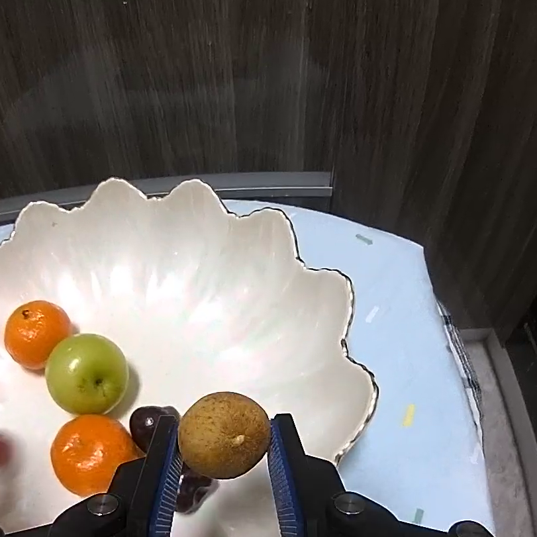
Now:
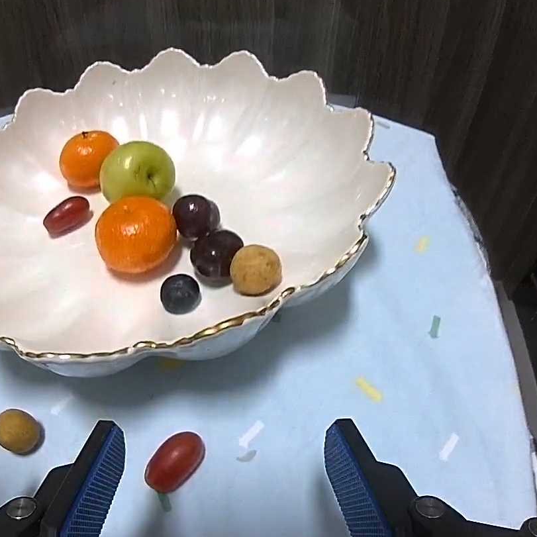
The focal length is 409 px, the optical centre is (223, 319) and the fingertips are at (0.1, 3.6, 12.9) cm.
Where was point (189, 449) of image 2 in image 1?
out of view
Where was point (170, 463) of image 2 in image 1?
out of view
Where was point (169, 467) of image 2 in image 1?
out of view
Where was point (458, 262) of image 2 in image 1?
[447, 432]
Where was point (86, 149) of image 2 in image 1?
[30, 332]
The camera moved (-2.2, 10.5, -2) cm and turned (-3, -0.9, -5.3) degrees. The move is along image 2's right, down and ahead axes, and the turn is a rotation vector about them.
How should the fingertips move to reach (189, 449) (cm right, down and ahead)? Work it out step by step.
Match in image 1: out of view, so can't triangulate
Depth ≈ 17.1 cm
Right of the camera ≈ -1.5 cm
Down from the camera ≈ 5.7 cm
From the fingertips = (right, down, depth) − fingertips = (-1.5, 5.7, 17.1) − (0.1, 3.6, 12.9) = (-1.6, 2.1, 4.2) cm
Is that point where the fingertips would close? no
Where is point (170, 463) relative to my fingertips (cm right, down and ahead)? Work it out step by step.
Match in image 1: out of view, so can't triangulate
Depth ≈ 16.8 cm
Right of the camera ≈ -2.3 cm
Down from the camera ≈ 6.2 cm
From the fingertips = (right, down, depth) − fingertips = (-2.3, 6.2, 16.8) − (0.1, 3.6, 12.9) = (-2.4, 2.6, 3.9) cm
Is that point where the fingertips would close? no
